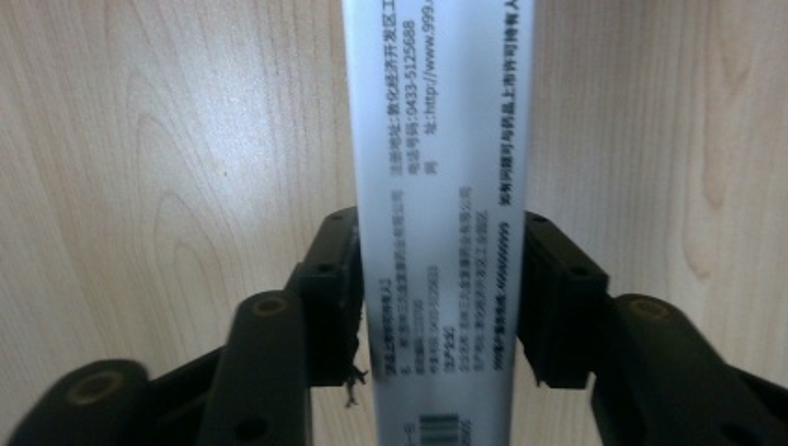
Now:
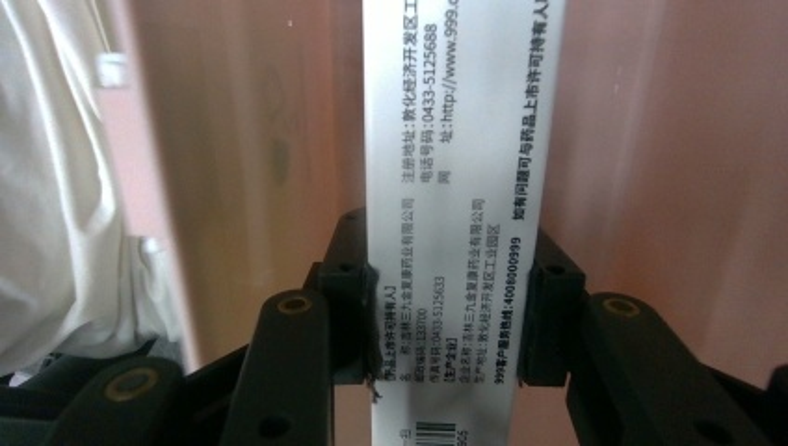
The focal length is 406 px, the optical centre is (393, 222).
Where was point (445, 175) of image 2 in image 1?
moved
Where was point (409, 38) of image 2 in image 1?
moved
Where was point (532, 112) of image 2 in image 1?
moved
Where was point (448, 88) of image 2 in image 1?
moved
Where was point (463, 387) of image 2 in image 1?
moved
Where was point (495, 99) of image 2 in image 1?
moved
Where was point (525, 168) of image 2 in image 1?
moved
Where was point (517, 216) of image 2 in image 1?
moved
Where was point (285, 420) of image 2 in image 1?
on the gripper
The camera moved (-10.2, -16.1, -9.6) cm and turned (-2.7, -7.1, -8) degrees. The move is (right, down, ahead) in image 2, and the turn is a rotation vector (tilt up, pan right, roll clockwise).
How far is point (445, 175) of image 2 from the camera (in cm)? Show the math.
In image 1: it moved, so can't triangulate
Estimated depth ≈ 7.2 cm
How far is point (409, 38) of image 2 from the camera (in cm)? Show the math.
In image 1: it moved, so can't triangulate
Estimated depth ≈ 6.5 cm
